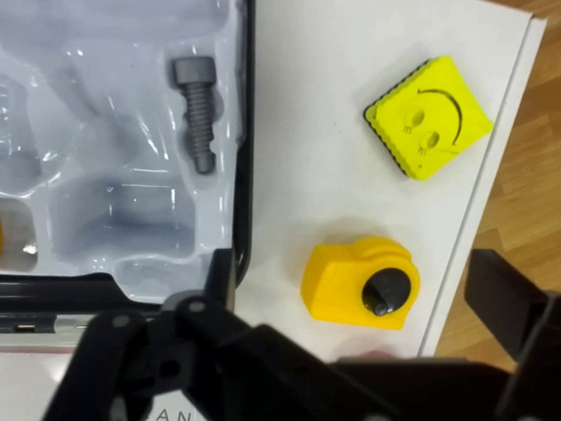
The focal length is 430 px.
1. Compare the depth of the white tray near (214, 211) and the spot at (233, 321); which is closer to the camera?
the spot at (233, 321)
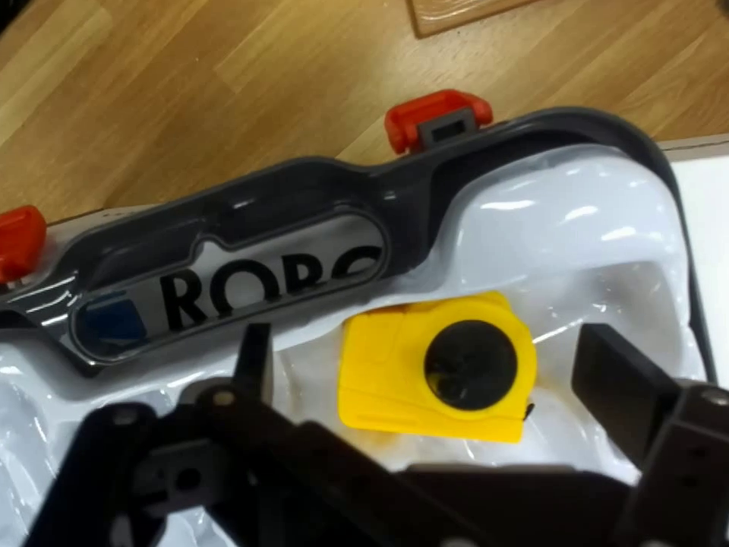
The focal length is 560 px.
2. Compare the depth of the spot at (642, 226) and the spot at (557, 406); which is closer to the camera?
the spot at (642, 226)
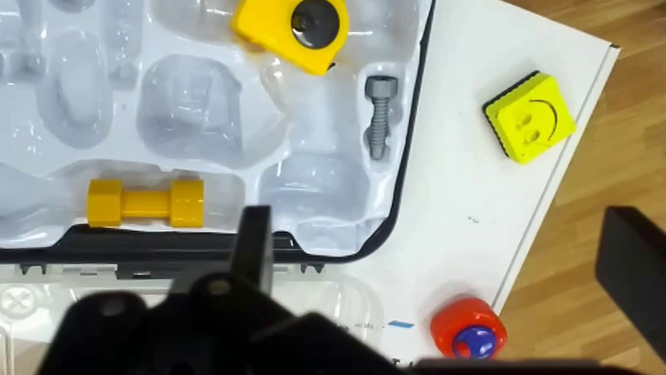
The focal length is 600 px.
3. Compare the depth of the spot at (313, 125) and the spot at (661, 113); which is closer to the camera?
the spot at (313, 125)
